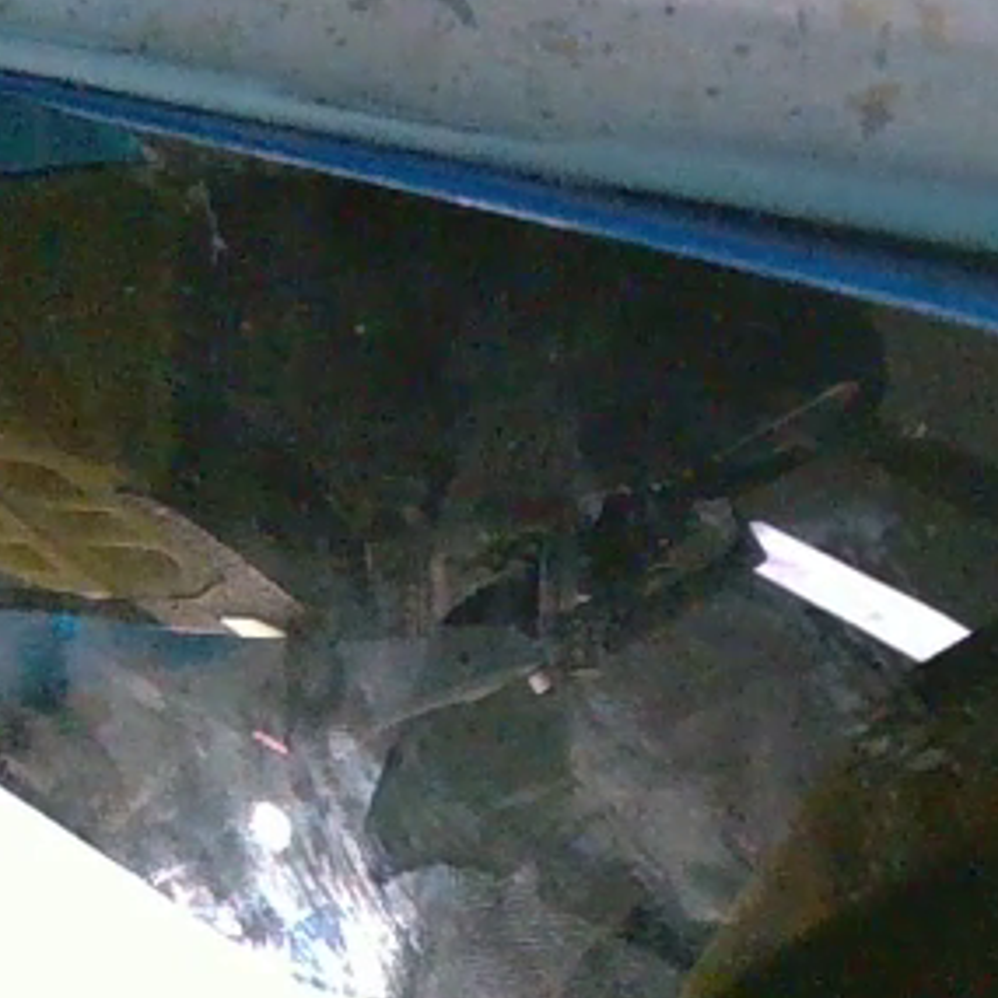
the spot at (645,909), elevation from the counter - 0.00 m
